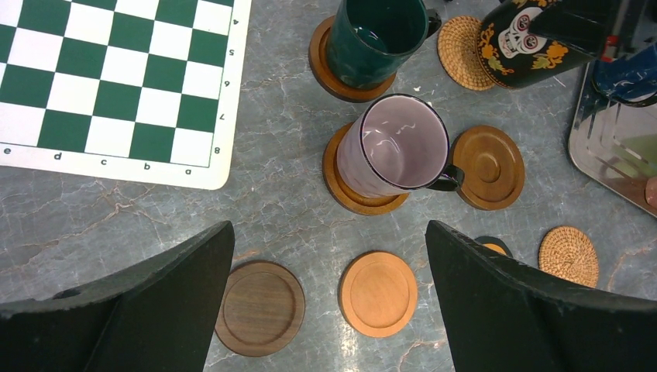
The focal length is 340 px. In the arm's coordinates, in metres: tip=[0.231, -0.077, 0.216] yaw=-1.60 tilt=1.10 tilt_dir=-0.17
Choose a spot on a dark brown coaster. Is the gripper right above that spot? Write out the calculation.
Dark brown coaster: at (352, 94)
Spot straight below the gripper: (277, 244)
Gap right in the image ~ 0.077 m
Gap up in the image ~ 0.169 m
Image right, in the arm's axes = (cos(yaw), sin(yaw)) = (cos(-1.60), sin(-1.60)) = (-0.029, -1.000)
Image up, in the arm's axes = (-sin(yaw), cos(yaw)) = (1.000, -0.029)
Move = gap right * image right + gap up * image up = 0.077 * (-0.029, -1.000) + 0.169 * (1.000, -0.029) = (0.167, -0.082) m
Target = tip + move = (0.231, -0.077) + (0.167, -0.082) = (0.398, -0.159) m
Length of the move = sqrt(0.167**2 + (-0.082)**2) = 0.186 m
Lined up (within 0.02 m)? 0.186 >= 0.02, so no
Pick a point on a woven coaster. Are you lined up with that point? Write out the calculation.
Woven coaster: at (566, 253)
Spot straight below the gripper: (277, 244)
Gap right in the image ~ 0.381 m
Gap up in the image ~ -0.011 m
Image right, in the arm's axes = (cos(yaw), sin(yaw)) = (cos(-1.60), sin(-1.60)) = (-0.029, -1.000)
Image up, in the arm's axes = (-sin(yaw), cos(yaw)) = (1.000, -0.029)
Move = gap right * image right + gap up * image up = 0.381 * (-0.029, -1.000) + (-0.011) * (1.000, -0.029) = (-0.022, -0.381) m
Target = tip + move = (0.231, -0.077) + (-0.022, -0.381) = (0.209, -0.458) m
Length of the move = sqrt((-0.022)**2 + (-0.381)**2) = 0.382 m
Lined up (within 0.02 m)? 0.382 >= 0.02, so no
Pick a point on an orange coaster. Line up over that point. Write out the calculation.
Orange coaster: at (486, 155)
Spot straight below the gripper: (277, 244)
Gap right in the image ~ 0.262 m
Gap up in the image ~ 0.114 m
Image right, in the arm's axes = (cos(yaw), sin(yaw)) = (cos(-1.60), sin(-1.60)) = (-0.029, -1.000)
Image up, in the arm's axes = (-sin(yaw), cos(yaw)) = (1.000, -0.029)
Move = gap right * image right + gap up * image up = 0.262 * (-0.029, -1.000) + 0.114 * (1.000, -0.029) = (0.106, -0.265) m
Target = tip + move = (0.231, -0.077) + (0.106, -0.265) = (0.337, -0.342) m
Length of the move = sqrt(0.106**2 + (-0.265)**2) = 0.285 m
Lined up before the move (within 0.02 m)? 0.285 >= 0.02, so no
